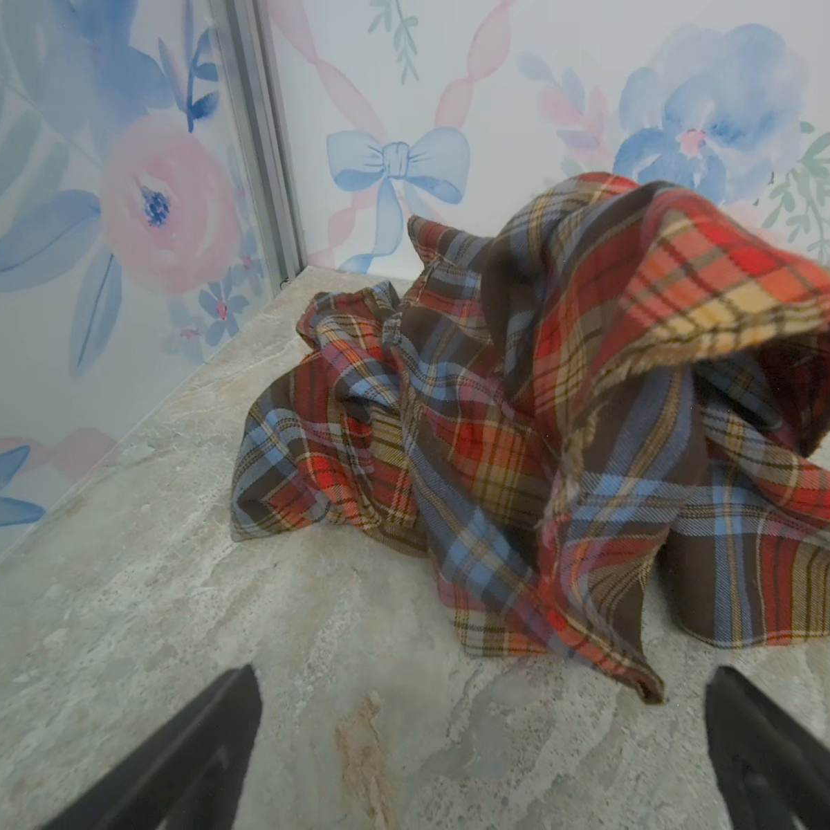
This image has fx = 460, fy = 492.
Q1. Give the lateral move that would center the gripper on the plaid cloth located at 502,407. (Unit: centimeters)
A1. Maybe 1.3 cm to the right.

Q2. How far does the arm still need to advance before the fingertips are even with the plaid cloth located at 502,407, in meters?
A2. 0.146 m.

